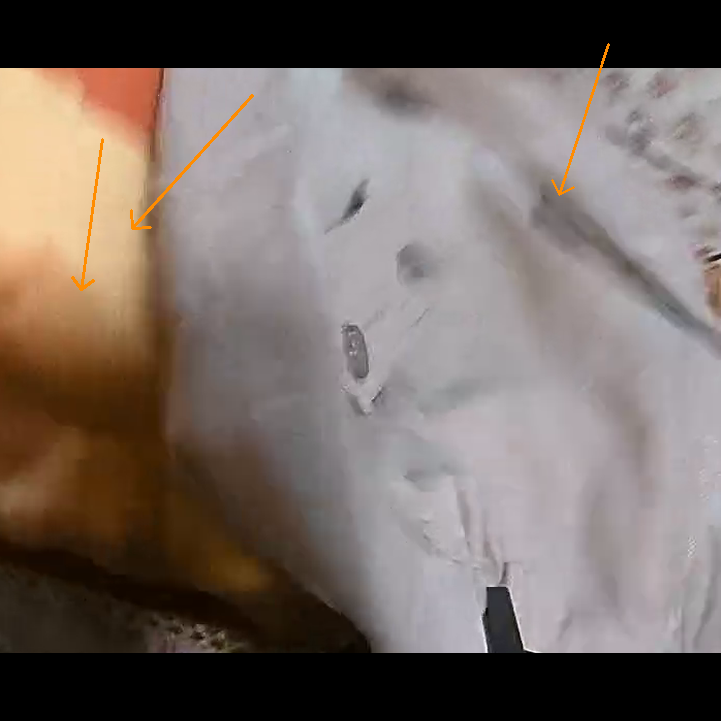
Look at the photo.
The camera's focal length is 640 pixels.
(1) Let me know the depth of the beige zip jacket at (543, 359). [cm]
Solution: 24.6
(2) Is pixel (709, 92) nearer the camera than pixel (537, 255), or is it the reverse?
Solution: pixel (537, 255)
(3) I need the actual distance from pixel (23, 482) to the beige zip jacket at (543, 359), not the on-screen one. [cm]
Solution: 19.1
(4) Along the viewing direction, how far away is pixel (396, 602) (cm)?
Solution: 9.3
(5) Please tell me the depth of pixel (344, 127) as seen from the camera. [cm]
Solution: 25.9
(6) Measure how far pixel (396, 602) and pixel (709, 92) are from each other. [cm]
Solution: 70.2
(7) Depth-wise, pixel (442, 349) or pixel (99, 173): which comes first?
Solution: pixel (99, 173)
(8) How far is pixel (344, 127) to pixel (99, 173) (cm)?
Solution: 10.8
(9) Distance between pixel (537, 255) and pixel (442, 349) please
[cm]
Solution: 7.8
